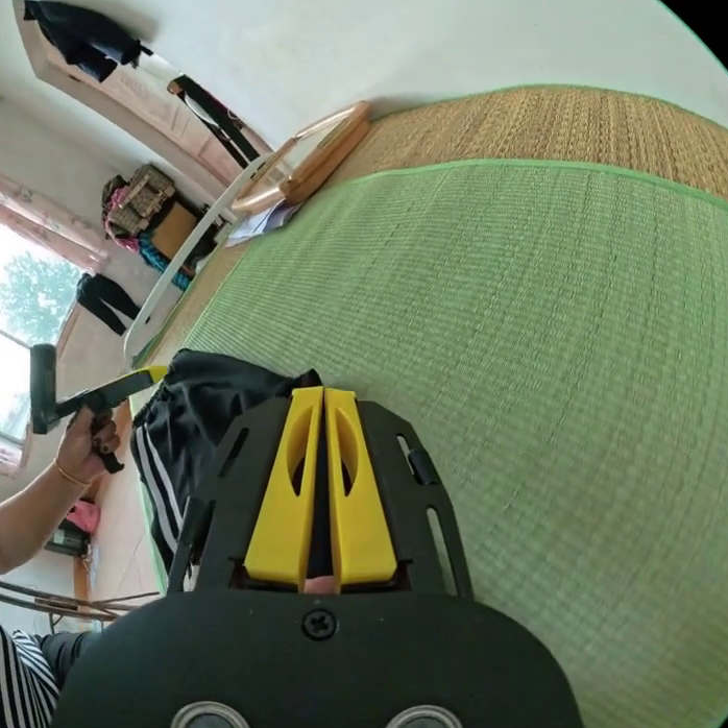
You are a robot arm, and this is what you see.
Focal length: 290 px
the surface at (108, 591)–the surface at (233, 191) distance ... 301.9 cm
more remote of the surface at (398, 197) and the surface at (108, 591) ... the surface at (108, 591)
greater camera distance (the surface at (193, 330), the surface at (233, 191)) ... the surface at (233, 191)
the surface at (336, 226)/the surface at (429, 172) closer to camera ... the surface at (429, 172)
